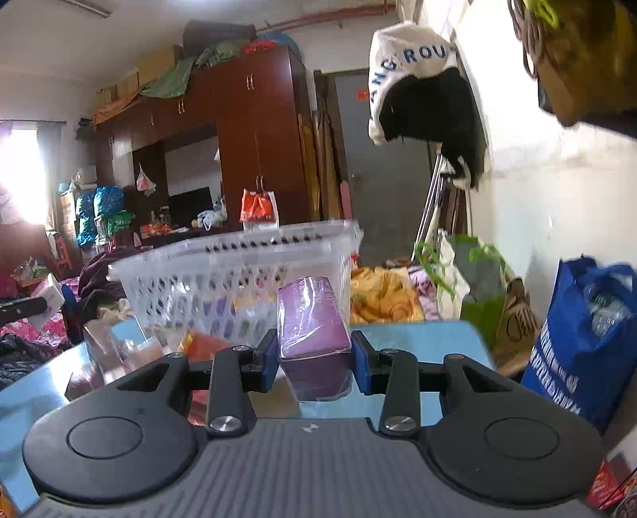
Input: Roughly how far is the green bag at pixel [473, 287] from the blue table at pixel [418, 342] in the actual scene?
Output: 0.44 m
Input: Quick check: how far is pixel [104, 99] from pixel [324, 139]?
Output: 2.94 m
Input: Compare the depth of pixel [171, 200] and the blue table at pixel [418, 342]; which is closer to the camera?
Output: the blue table at pixel [418, 342]
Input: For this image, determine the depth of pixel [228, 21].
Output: 2.34 m
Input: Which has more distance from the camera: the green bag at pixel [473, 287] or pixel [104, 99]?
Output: pixel [104, 99]
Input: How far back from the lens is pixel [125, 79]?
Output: 2.55 m
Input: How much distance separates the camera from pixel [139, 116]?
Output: 2.58 m
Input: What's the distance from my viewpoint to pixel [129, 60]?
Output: 2.49 m
